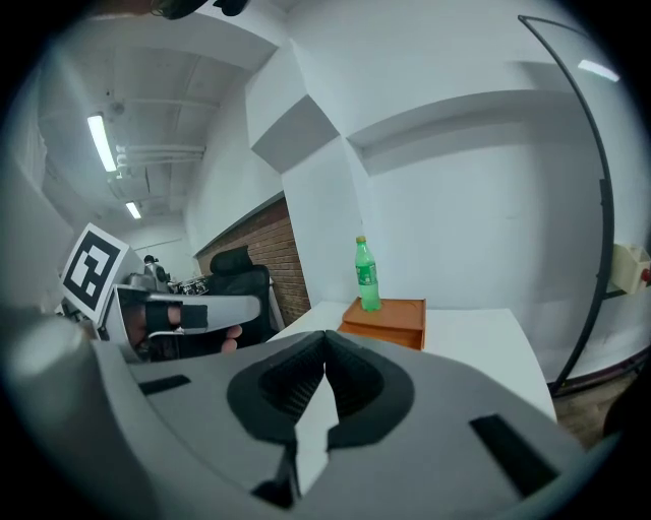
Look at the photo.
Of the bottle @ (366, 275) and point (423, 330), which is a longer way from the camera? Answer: The bottle @ (366, 275).
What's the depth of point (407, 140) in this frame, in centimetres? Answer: 52.0 centimeters.
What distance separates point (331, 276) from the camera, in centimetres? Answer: 73.2 centimeters.
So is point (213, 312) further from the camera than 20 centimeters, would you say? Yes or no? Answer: No.
